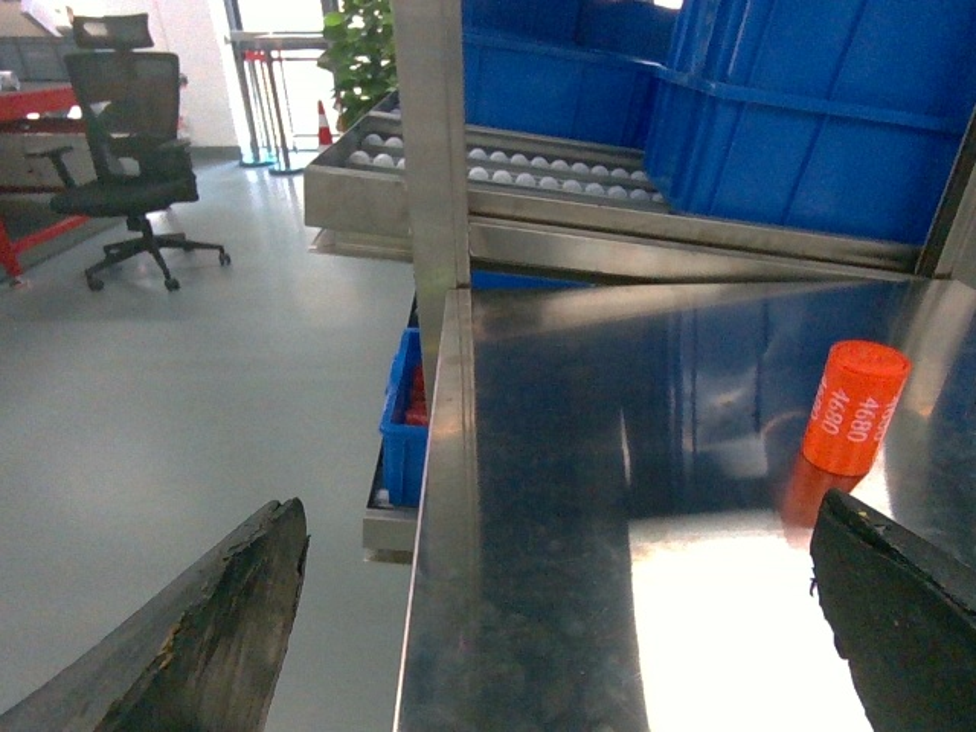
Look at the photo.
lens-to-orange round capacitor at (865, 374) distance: 15.1 in.
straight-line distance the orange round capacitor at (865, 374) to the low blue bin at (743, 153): 18.8 in.
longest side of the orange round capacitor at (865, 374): 3.7 in.
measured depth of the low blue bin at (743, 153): 30.1 in.
